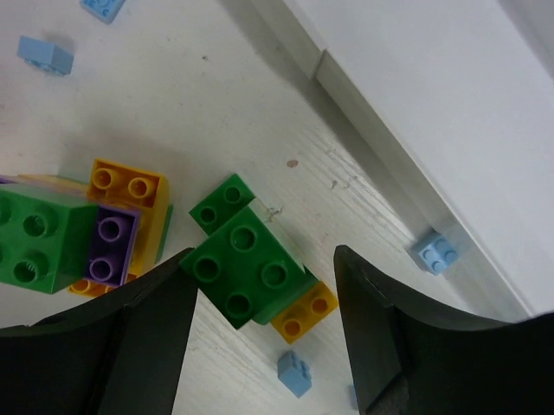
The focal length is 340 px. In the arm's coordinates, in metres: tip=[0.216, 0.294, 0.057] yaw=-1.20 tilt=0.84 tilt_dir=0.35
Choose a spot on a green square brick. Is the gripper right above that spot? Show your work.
Green square brick: pixel (243, 270)
Spot straight below the gripper: (266, 254)
Error right in the image ≈ -0.008 m
Error up in the image ≈ 0.000 m
Image right, in the arm's axes = (cos(yaw), sin(yaw)) = (cos(-1.20), sin(-1.20)) = (0.362, -0.932)
Image up, in the arm's axes = (-sin(yaw), cos(yaw)) = (0.932, 0.362)
Move = error right * image right + error up * image up = -0.008 * (0.362, -0.932) + 0.000 * (0.932, 0.362) = (-0.003, 0.007) m
Target = tip + move = (0.216, 0.294) + (-0.003, 0.007) = (0.213, 0.301) m
Distance to move = sqrt((-0.003)^2 + 0.007^2) = 0.008 m
Lined up (within 0.02 m)? 0.008 < 0.02, so yes
